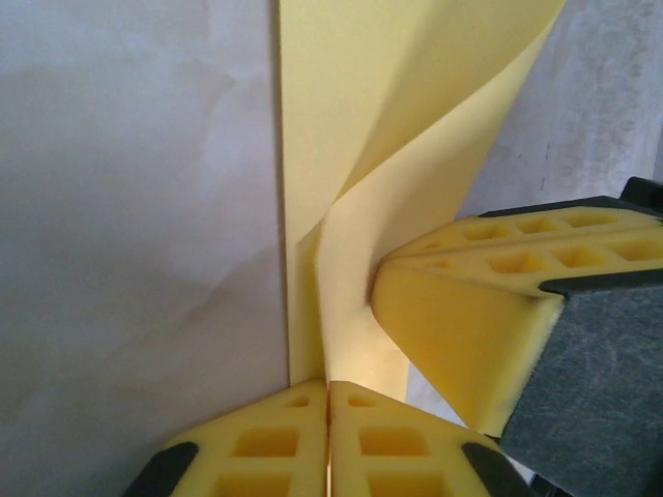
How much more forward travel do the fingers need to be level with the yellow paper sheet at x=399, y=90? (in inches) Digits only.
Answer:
1.2
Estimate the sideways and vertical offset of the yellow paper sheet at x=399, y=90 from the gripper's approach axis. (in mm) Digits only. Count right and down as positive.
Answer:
[16, -64]
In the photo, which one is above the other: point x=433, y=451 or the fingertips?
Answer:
the fingertips
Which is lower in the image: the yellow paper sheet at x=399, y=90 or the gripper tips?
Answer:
the gripper tips
